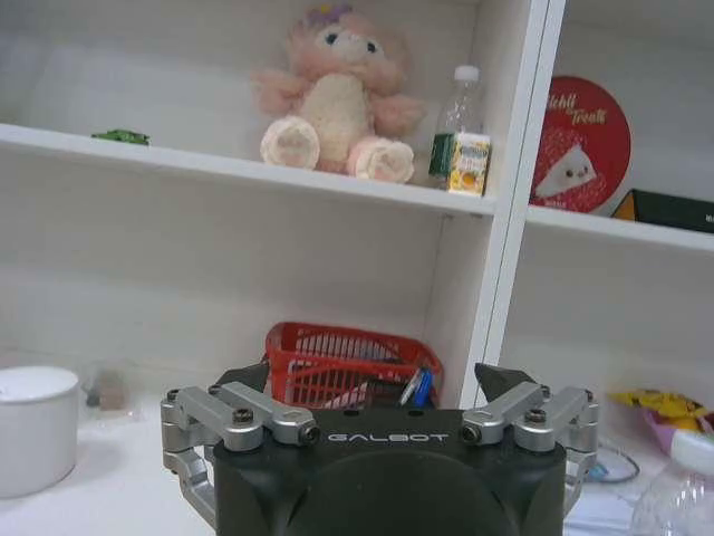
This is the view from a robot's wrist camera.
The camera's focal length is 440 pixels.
Q1. depth from camera for the spot at (89, 500)
In millimeters, please. Answer in JSON.
A1. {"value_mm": 412}

Q2. camera to the spot at (340, 341) distance pls
In millimeters, please. Answer in JSON.
A2. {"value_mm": 751}

Q3. Estimate how far the spot at (225, 134) lies from the spot at (125, 493) in the physical scene. In millimeters, please. Answer in JSON.
A3. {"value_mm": 527}

Q4. Out of the spot at (369, 133) and the spot at (225, 134), which one is the farther away? Answer in JSON.
A4. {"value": "spot at (225, 134)"}

Q5. Estimate depth: the spot at (549, 35). In millimeters, please. Answer in JSON.
A5. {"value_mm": 487}

Q6. Which lies at the greater depth: the spot at (35, 338) or the spot at (125, 493)? Answer in JSON.
A6. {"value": "spot at (35, 338)"}

Q7. what is distance between the spot at (369, 133) and the spot at (549, 35)
In millimeters, please. Answer in JSON.
A7. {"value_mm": 246}

